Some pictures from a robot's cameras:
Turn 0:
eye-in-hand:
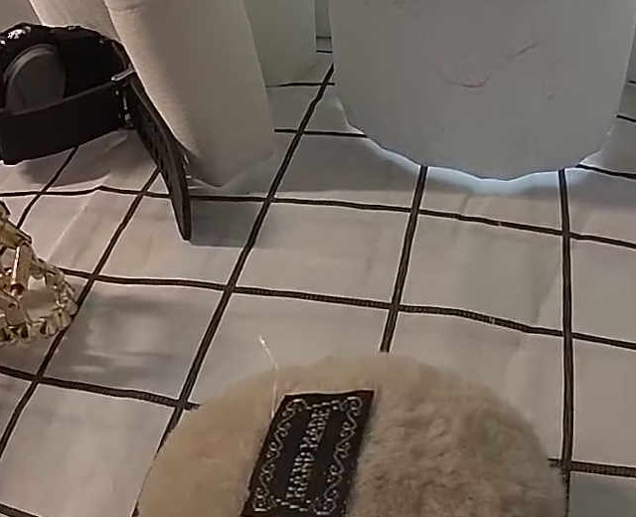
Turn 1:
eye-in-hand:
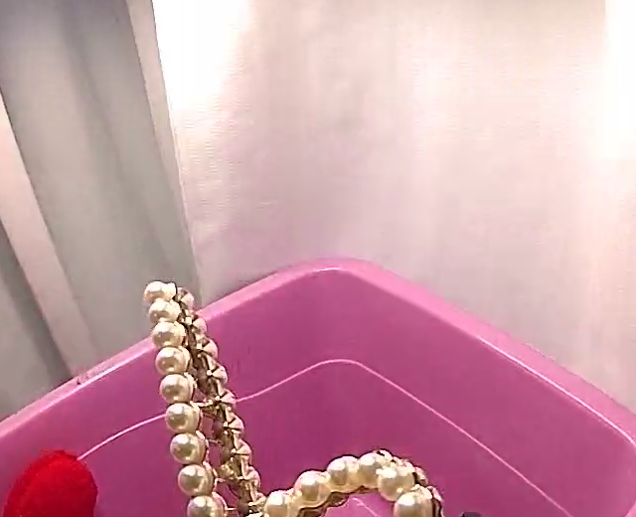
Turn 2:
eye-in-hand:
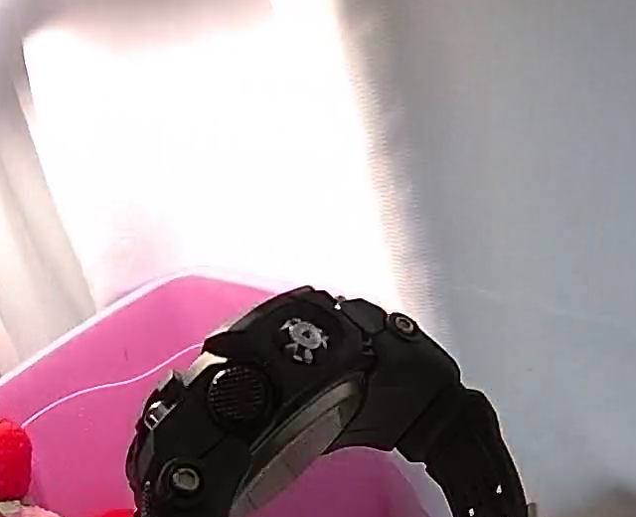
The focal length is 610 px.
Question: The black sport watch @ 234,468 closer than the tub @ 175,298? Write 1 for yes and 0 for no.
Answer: 1

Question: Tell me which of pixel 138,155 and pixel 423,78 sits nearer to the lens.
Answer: pixel 423,78

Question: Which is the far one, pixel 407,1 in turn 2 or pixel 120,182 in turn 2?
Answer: pixel 120,182 in turn 2

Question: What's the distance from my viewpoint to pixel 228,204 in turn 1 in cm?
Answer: 32.3 centimetres

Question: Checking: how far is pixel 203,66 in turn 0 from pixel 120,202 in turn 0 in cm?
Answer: 5.8 centimetres

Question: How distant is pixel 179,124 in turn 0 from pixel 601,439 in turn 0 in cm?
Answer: 14.9 centimetres

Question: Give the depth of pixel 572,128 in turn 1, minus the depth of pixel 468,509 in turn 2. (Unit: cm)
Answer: 13.3 centimetres

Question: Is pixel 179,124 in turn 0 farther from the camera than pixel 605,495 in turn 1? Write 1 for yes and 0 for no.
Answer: 0

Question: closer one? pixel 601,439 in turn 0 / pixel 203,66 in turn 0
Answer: pixel 601,439 in turn 0

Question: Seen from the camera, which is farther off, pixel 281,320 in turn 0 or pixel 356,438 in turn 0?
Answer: pixel 281,320 in turn 0

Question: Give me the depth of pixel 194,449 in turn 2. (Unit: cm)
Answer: 8.5 centimetres

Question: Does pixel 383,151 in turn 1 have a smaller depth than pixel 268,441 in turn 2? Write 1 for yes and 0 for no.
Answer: 0

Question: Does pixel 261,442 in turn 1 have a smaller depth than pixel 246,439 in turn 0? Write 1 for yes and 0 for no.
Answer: 0

